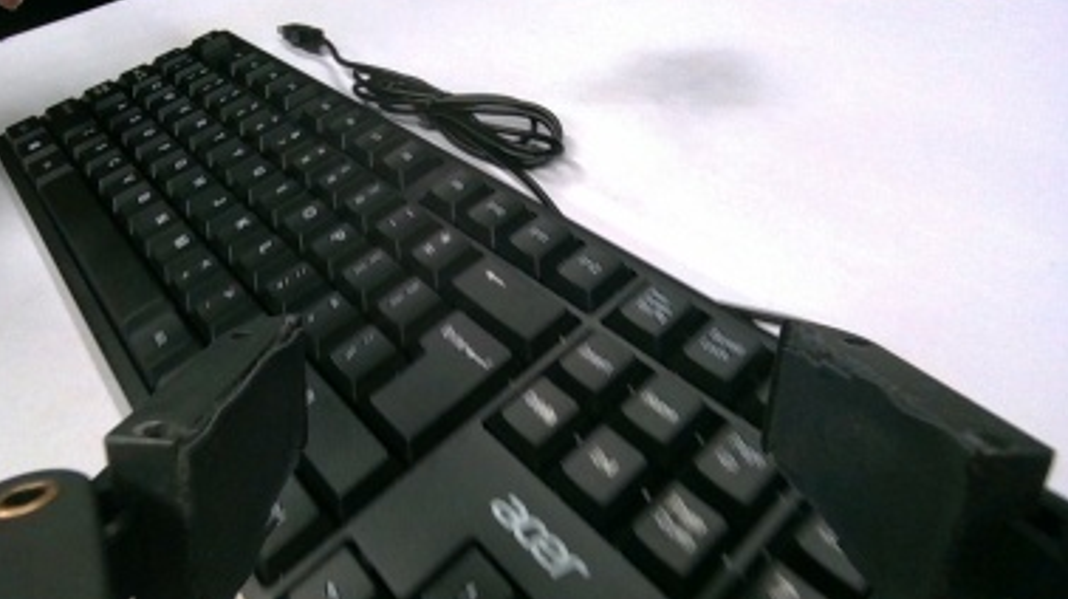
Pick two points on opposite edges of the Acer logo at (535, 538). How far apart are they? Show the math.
True span ~ 2.1 cm
Edges: (495, 498), (569, 572)
Apparent span = sqrt((569 - 495)**2 + (572 - 498)**2) = 105 px
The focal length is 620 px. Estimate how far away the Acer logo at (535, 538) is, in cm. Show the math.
Depth = focal length * true span / apparent span = 620 * 2.1 / 105 = 12.4 cm
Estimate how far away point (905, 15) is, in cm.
27.1
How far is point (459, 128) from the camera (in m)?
0.248
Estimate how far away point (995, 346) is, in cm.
15.3
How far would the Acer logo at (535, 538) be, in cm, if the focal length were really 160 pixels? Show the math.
Depth = focal length * true span / apparent span = 160 * 2.1 / 105 = 3.2 cm
